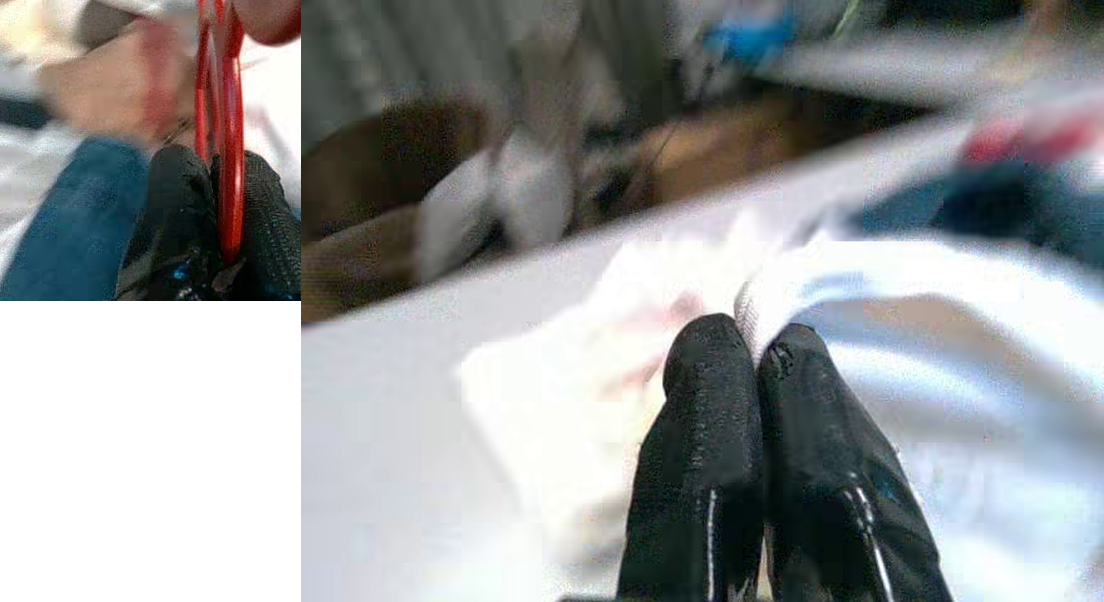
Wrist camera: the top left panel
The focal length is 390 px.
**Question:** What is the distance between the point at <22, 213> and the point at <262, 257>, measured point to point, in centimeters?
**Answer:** 17.8 centimeters

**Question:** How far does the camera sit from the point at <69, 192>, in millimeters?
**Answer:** 191 millimeters

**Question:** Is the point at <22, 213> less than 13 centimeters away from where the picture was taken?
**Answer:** no

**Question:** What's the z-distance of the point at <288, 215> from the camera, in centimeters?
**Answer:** 6.7 centimeters

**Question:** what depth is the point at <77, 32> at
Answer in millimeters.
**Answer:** 270 millimeters

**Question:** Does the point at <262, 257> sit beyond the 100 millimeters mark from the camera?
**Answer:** no

